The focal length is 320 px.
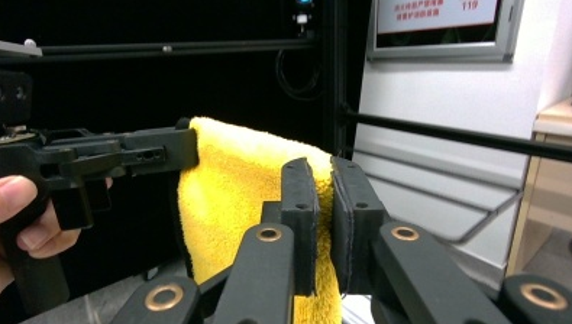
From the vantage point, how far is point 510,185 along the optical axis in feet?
3.93

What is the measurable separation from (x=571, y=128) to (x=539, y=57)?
255 mm

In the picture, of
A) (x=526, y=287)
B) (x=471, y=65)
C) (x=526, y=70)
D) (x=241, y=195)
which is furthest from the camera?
(x=471, y=65)

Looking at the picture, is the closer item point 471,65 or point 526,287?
point 526,287

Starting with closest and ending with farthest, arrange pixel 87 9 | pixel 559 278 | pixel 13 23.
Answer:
pixel 13 23 → pixel 87 9 → pixel 559 278

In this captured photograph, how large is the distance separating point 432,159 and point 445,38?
20.58 inches

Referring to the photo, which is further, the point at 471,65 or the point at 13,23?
the point at 471,65

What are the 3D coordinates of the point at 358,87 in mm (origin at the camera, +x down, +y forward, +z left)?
(-352, 1482, -342)

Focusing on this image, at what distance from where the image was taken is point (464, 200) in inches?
53.29

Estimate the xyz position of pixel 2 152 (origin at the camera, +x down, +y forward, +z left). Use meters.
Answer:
(-0.005, 0.159, 0.142)

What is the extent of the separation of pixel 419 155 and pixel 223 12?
105.8cm

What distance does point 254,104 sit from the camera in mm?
1379

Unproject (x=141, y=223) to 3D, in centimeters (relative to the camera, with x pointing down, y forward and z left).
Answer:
(26.3, 135.0, 61.8)

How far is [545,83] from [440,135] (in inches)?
15.88

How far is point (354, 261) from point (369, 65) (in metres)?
1.62

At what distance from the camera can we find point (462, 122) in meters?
1.28

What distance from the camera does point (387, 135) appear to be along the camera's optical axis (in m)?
1.60

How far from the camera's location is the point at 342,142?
4.820ft

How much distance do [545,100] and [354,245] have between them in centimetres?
138.6

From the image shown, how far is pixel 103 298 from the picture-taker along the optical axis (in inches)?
55.42

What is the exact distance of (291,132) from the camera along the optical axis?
5.044 ft

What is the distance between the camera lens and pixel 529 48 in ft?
3.43

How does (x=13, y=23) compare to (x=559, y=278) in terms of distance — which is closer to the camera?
(x=13, y=23)
